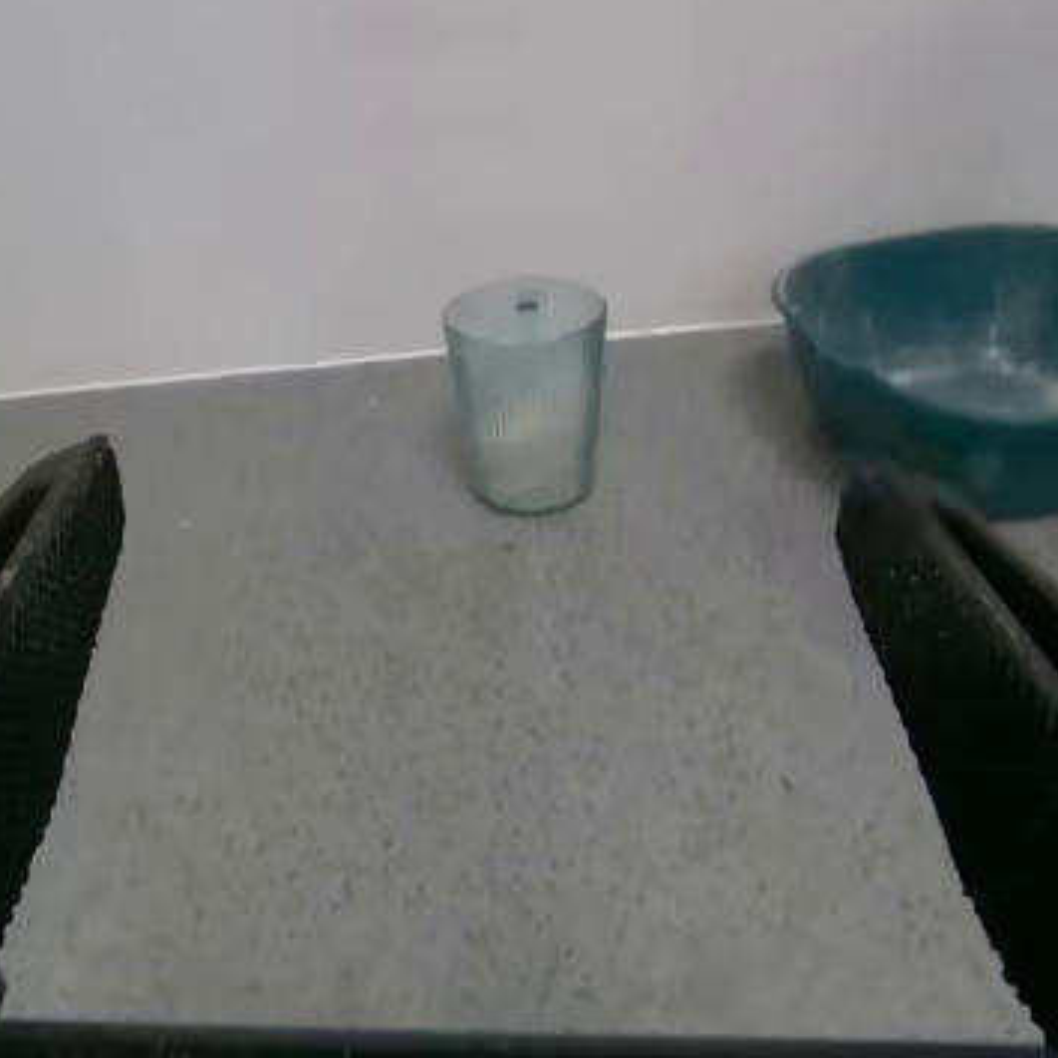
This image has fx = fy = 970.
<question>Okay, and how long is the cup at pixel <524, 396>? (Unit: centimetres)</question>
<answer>Probably 13.1 cm.</answer>
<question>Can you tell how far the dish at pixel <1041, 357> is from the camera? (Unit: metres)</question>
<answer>The camera is 0.567 m from the dish at pixel <1041, 357>.</answer>
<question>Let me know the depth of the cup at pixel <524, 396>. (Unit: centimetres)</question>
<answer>The depth is 48.6 cm.</answer>
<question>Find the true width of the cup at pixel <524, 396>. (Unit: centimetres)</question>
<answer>roughly 7.4 cm</answer>
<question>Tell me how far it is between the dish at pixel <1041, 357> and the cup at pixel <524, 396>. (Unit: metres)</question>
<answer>approx 0.330 m</answer>
